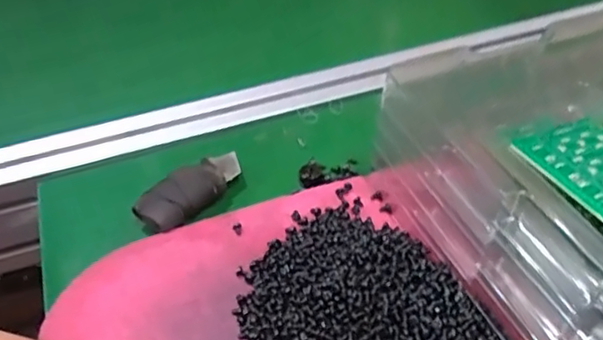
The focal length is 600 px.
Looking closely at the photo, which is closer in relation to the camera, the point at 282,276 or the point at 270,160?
the point at 282,276

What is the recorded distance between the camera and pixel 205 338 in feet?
0.95

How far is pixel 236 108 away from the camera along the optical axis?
1.473 ft

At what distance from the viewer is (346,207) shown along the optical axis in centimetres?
34.8

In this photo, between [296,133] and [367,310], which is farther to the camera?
[296,133]

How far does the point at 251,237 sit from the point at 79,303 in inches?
3.84

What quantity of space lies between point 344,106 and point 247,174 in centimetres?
9.0

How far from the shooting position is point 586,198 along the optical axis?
260mm

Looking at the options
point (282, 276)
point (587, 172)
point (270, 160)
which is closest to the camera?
point (587, 172)

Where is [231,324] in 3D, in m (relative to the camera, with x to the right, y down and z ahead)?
(-0.034, 0.076, 0.293)

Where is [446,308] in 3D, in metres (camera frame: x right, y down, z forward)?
(0.068, 0.065, 0.280)

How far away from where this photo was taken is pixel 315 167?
1.266 ft

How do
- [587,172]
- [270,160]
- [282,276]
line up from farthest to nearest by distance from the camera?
[270,160], [282,276], [587,172]

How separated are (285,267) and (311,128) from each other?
13.4cm

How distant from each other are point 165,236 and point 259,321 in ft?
0.28

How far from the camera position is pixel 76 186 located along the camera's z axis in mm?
403

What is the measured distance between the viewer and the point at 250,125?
1.398 ft

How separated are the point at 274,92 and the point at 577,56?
20.9 cm

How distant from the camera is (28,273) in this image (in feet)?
1.49

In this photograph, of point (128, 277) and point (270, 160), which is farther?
point (270, 160)

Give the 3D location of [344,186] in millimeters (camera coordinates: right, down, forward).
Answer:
(26, 10, 364)

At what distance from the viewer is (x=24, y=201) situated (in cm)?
41.0

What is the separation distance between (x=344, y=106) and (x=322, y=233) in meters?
0.13
